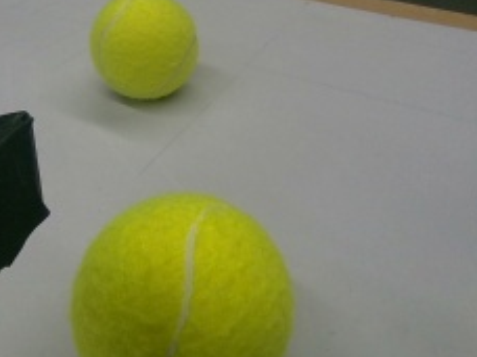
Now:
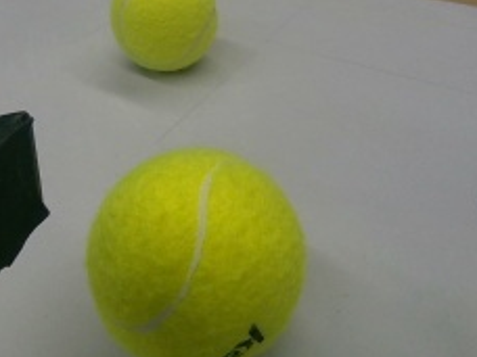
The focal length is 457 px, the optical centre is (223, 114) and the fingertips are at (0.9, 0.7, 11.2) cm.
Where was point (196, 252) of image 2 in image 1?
[184, 308]
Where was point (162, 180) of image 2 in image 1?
[147, 232]
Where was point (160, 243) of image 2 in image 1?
[146, 299]
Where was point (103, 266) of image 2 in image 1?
[88, 323]
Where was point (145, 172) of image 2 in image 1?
[129, 222]
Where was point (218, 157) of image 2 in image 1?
[203, 204]
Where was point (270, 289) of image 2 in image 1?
[259, 341]
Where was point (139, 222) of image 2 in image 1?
[124, 277]
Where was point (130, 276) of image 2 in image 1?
[117, 335]
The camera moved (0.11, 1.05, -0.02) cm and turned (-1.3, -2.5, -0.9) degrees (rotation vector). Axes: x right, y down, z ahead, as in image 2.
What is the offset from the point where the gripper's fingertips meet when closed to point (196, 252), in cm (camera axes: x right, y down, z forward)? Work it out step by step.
Same point in image 1: (184, 308)
Lens distortion: small
Corrected for the turn = (184, 308) rotated by (1.3, 2.5, 0.9) degrees = (201, 295)
Disparity in y = 295 - 252 = 43 px
Pixels from centre = 295 - 114 = 181 px
Depth = (focal length * move down - pixels from centre * move ahead) / disparity = (457 * 1.05 - 181 * (-0.02)) / 43 = (479.85 - (-3.62)) / 43 = 483.47 / 43 = 11.2 cm
Right of the camera = (x - centre x) * depth / focal length = (196 - 223) * 11.2 / 457 = -0.7 cm
Down from the camera = (y - centre y) * depth / focal length = (252 - 114) * 11.2 / 457 = 3.4 cm
Offset = (right, down, depth) - fingertips = (-0.7, 3.4, 11.2) - (0.9, 0.7, 11.2) = (-1.6, 2.7, 0.0) cm
Would closing now pinch that exact spot? no
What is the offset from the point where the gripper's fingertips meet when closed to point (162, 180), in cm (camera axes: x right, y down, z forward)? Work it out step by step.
Same point in image 1: (147, 232)
Lens distortion: small
Corrected for the turn = (147, 232) rotated by (1.3, 2.5, 0.9) degrees = (166, 219)
Disparity in y = 219 - 180 = 39 px
Pixels from centre = 219 - 114 = 105 px
Depth = (focal length * move down - pixels from centre * move ahead) / disparity = (457 * 1.05 - 105 * (-0.02)) / 39 = (479.85 - (-2.1)) / 39 = 481.95 / 39 = 12.4 cm
Right of the camera = (x - centre x) * depth / focal length = (162 - 223) * 12.4 / 457 = -1.7 cm
Down from the camera = (y - centre y) * depth / focal length = (180 - 114) * 12.4 / 457 = 1.8 cm
Offset = (right, down, depth) - fingertips = (-1.7, 1.8, 12.4) - (0.9, 0.7, 11.2) = (-2.6, 1.1, 1.2) cm
Would closing now pinch that exact spot? maybe
